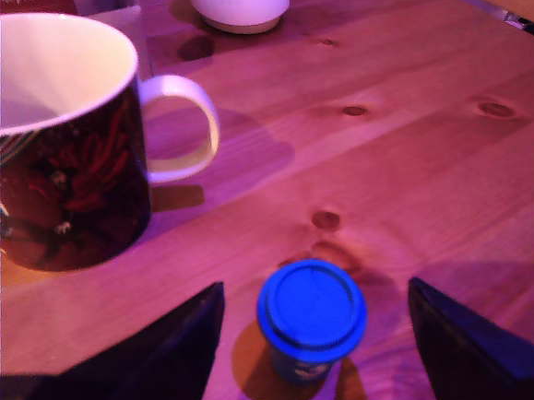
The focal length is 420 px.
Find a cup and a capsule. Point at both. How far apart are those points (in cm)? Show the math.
Cup: pixel (65, 147), depth ≈ 13.6 cm
Capsule: pixel (311, 315), depth ≈ 13.2 cm
Offset in the image plane ≈ 9.6 cm
Depth offset = 13.6 − 13.2 = 0.4 cm
Total distance = √(offset in the image plane² + depth offset²) = √(9.6² + 0.4²) = 9.6 cm
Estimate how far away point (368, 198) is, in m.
0.23
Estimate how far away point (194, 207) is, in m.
0.21
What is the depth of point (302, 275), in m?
0.14
